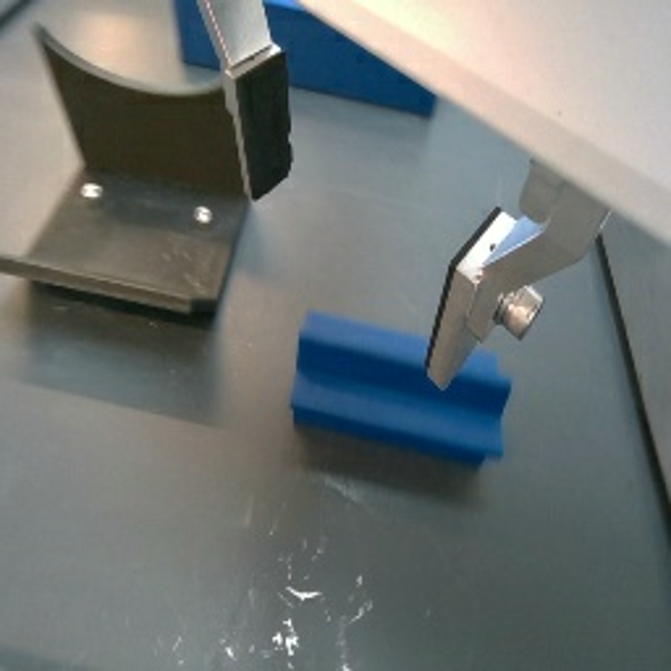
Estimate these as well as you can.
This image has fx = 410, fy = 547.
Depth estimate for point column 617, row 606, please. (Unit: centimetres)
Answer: About 18.6 cm.
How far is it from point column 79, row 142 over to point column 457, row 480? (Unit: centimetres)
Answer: About 28.7 cm.
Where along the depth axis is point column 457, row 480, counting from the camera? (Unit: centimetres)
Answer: About 20.8 cm.
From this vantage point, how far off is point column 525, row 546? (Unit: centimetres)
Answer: About 19.6 cm.
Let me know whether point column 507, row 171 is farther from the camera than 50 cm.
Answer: No.
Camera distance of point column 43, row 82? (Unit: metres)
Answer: About 0.337 m.
